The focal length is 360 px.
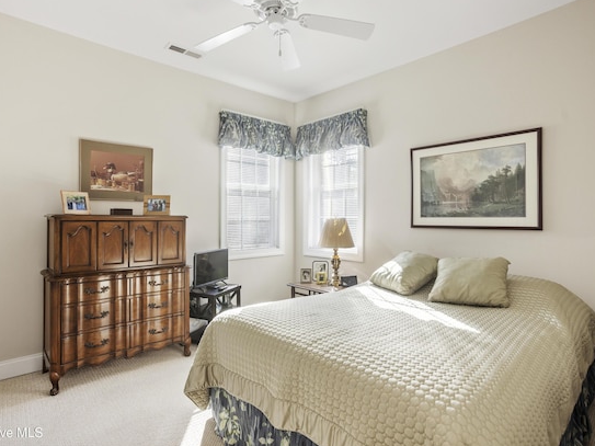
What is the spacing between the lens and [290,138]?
15.1 feet

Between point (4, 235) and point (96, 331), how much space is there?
103 centimetres

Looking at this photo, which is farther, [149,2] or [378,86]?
[378,86]

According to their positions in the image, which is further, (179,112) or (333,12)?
(179,112)

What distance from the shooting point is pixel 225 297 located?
3654 millimetres

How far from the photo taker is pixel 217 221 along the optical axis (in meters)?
3.99

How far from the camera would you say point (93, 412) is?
231cm

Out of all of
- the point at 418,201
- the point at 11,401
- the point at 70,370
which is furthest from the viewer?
the point at 418,201

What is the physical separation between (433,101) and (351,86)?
1.06 metres

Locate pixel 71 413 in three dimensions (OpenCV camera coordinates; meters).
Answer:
(-1.45, 1.22, 2.29)

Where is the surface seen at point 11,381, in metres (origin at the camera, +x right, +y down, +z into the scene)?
(-2.19, 1.21, 2.73)

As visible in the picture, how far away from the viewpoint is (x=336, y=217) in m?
4.12

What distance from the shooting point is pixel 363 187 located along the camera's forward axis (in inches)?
155

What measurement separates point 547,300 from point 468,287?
0.45 meters

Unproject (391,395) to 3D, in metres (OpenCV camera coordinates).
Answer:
(0.33, 0.60, 1.26)

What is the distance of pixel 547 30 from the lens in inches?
106

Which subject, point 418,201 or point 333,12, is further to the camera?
point 418,201

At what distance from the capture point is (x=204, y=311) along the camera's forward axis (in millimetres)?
3572

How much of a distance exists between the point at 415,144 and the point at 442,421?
2845mm

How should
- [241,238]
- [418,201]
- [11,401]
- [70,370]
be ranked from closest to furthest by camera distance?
1. [11,401]
2. [70,370]
3. [418,201]
4. [241,238]

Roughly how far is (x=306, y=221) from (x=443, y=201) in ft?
5.86

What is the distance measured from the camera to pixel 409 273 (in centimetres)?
279

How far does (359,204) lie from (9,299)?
328 centimetres
